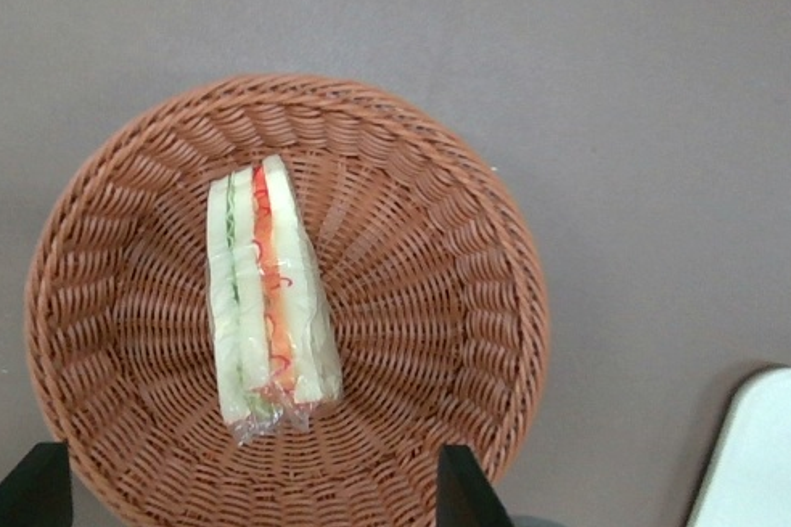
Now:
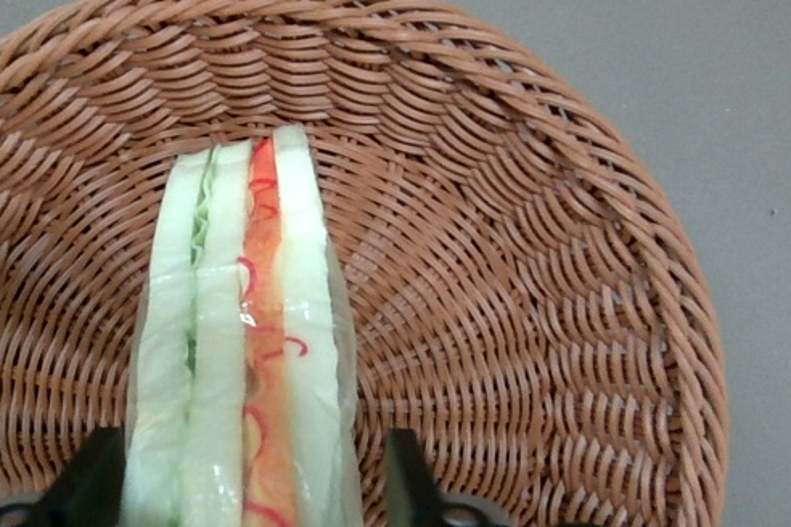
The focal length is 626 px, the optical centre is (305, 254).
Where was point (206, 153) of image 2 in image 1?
[227, 178]
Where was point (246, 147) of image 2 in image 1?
[249, 171]
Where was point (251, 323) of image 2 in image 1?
[263, 273]
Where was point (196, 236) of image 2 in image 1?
[229, 231]
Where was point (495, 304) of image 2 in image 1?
[415, 238]
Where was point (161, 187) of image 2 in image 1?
[204, 199]
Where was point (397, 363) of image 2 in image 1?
[359, 283]
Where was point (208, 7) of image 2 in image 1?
[213, 105]
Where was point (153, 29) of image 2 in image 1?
[186, 120]
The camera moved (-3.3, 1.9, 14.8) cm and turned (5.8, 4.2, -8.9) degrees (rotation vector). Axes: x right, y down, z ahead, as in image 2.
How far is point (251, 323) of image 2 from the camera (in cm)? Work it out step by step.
Match in image 1: (263, 273)
Lens distortion: small
With the camera's turn undone = (263, 273) rotated by (-5.8, -4.2, 8.9) degrees = (209, 327)
Disparity in x = 209 - 251 = -42 px
Pixels from centre = 209 - 305 = -96 px
Depth = (focal length * move right - pixels from centre * move ahead) / disparity = (626 * (-3.3) - (-96) * 14.8) / (-42) = (-2065.8 - (-1420.8)) / (-42) = -645 / (-42) = 15.4 cm
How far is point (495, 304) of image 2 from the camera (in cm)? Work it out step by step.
Match in image 1: (415, 238)
Lens distortion: small
With the camera's turn undone = (415, 238) rotated by (-5.8, -4.2, 8.9) degrees = (365, 315)
Disparity in x = 365 - 495 = -130 px
Pixels from centre = 365 - 305 = 60 px
Depth = (focal length * move right - pixels from centre * move ahead) / disparity = (626 * (-3.3) - 60 * 14.8) / (-130) = (-2065.8 - 888) / (-130) = -2953.8 / (-130) = 22.7 cm
